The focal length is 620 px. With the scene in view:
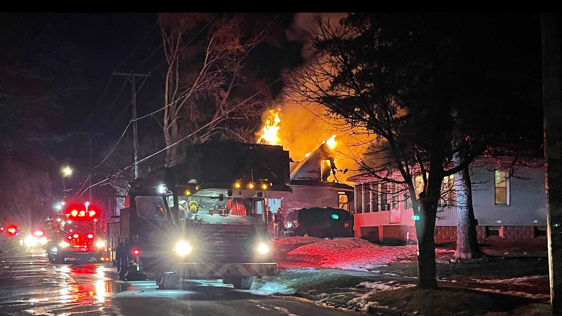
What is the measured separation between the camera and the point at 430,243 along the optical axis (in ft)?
41.1

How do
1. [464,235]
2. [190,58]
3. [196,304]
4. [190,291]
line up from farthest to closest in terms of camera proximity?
[190,58], [464,235], [190,291], [196,304]

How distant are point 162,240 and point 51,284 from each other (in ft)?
15.0

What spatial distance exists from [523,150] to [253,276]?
31.6ft

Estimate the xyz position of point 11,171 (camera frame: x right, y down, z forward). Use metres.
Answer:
(-17.99, 0.93, 41.22)

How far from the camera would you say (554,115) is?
9.18 meters

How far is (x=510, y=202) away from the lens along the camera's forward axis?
26656 millimetres

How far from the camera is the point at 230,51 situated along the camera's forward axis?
106ft

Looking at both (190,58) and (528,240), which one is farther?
(190,58)

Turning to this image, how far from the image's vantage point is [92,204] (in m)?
30.1

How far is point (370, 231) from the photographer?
3334 centimetres

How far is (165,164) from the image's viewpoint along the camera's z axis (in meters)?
33.5

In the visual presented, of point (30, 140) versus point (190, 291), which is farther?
point (30, 140)

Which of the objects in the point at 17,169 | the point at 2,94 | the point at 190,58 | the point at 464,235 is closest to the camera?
the point at 464,235

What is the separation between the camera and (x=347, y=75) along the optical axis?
13.0m

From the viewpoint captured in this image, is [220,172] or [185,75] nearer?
[220,172]

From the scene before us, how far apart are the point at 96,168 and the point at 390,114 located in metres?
35.4

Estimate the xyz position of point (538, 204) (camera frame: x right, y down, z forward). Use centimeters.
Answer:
(1120, 200, 2683)

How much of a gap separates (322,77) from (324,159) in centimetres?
2711

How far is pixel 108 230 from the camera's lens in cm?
2322

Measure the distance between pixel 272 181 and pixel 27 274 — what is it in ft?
40.0

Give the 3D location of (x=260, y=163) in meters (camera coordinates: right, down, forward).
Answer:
(-0.48, 0.12, 14.92)

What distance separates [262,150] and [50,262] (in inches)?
734
